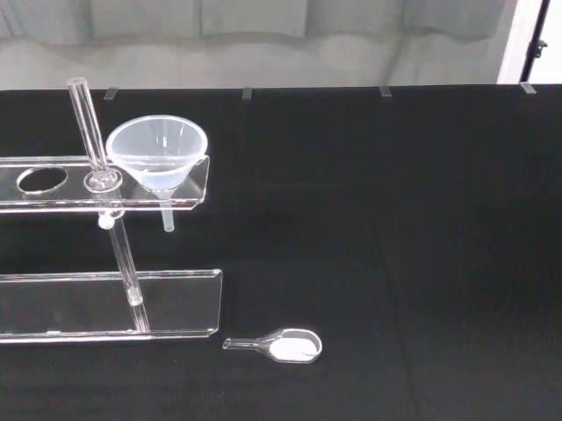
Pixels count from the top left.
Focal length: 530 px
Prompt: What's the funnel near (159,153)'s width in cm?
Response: 7.5

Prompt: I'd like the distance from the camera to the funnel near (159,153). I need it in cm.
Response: 51.4

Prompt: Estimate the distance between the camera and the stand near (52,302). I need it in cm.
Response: 63.6

